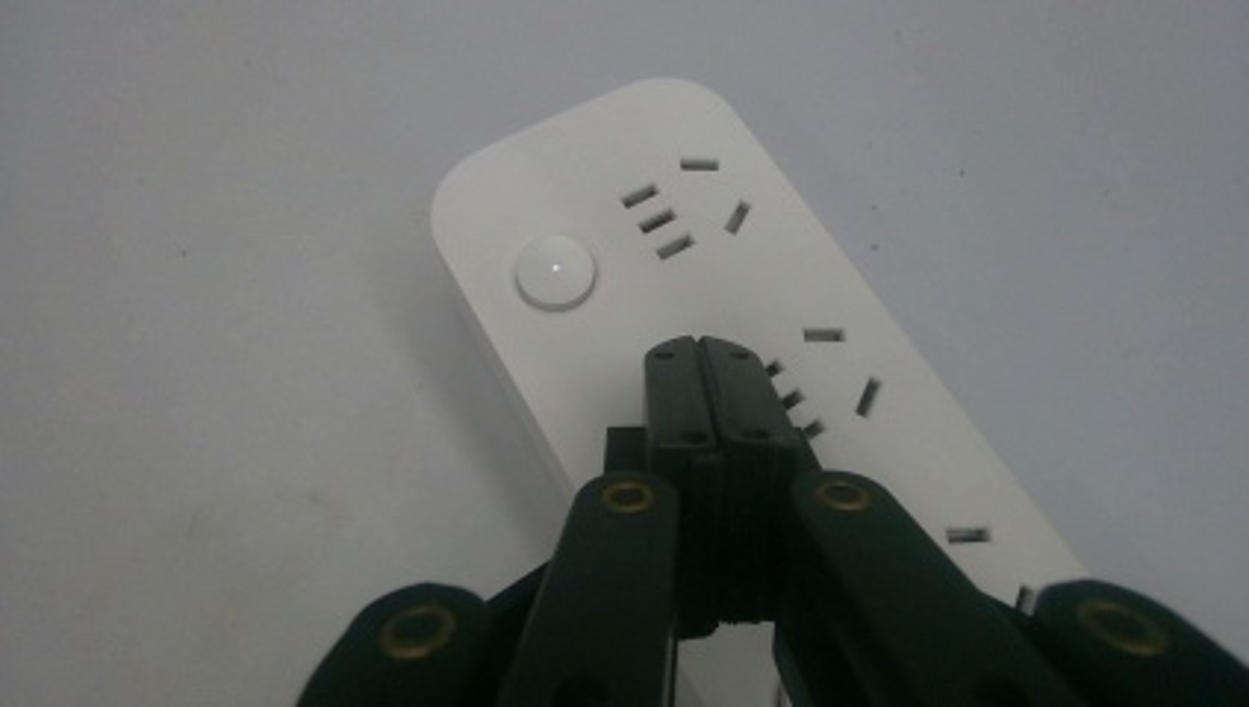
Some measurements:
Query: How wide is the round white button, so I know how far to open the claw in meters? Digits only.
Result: 0.014
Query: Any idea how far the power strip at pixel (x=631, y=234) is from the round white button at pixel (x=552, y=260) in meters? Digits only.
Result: 0.016
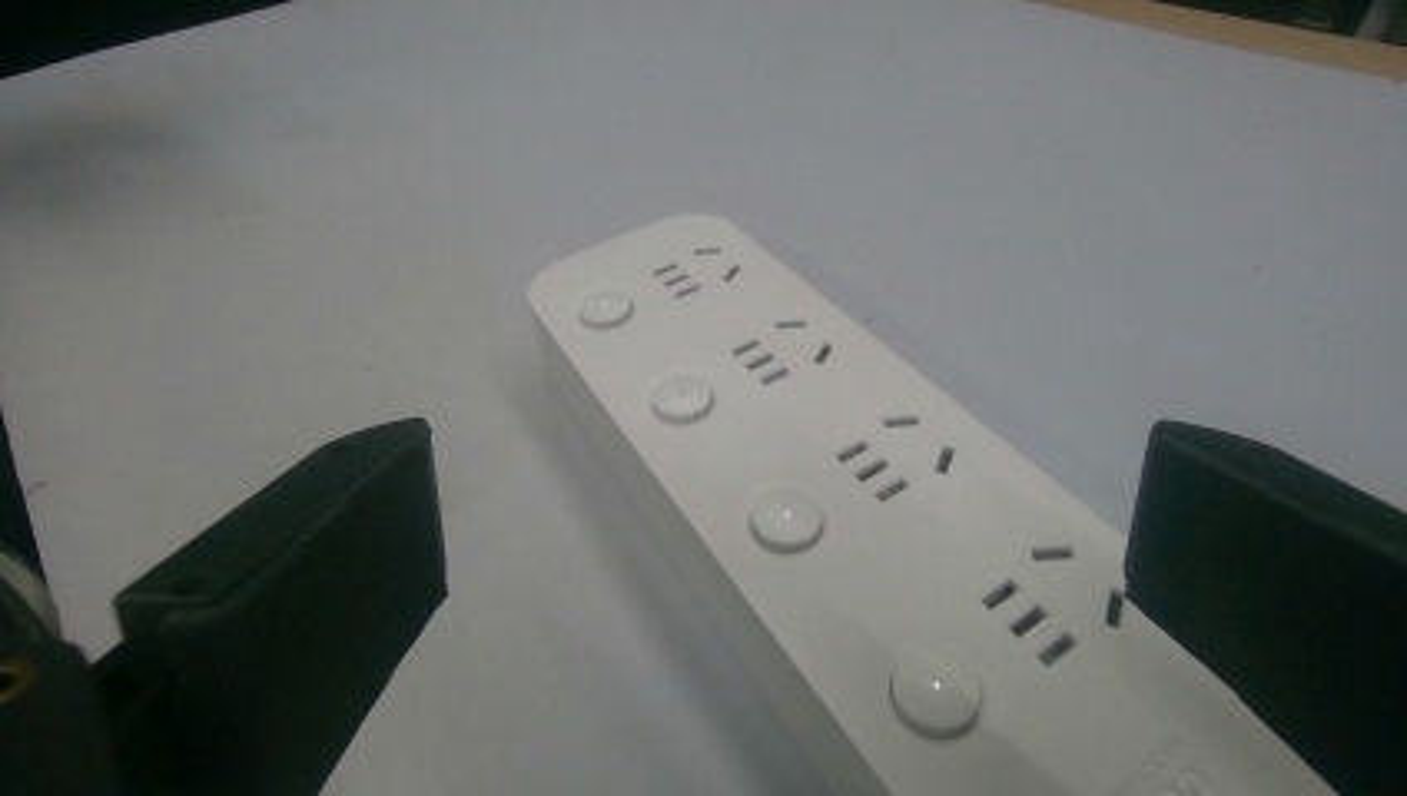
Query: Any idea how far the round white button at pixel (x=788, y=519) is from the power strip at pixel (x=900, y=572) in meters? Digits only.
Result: 0.023
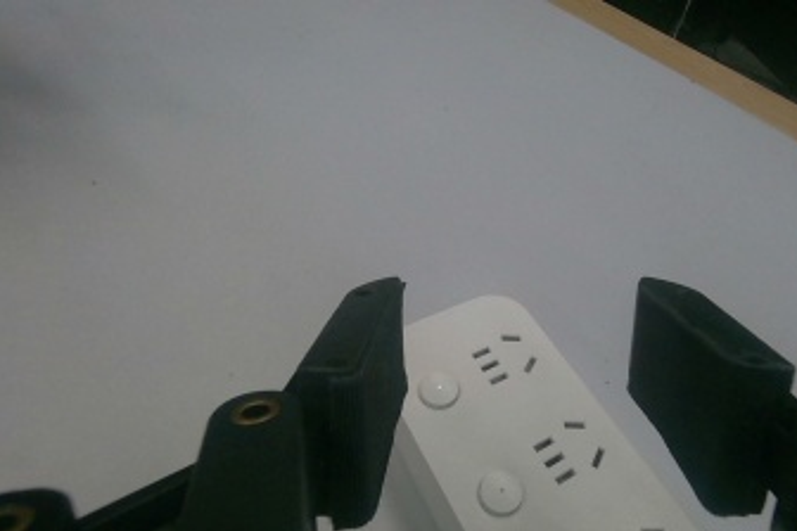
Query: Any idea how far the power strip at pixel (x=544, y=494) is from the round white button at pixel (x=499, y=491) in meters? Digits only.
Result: 0.015
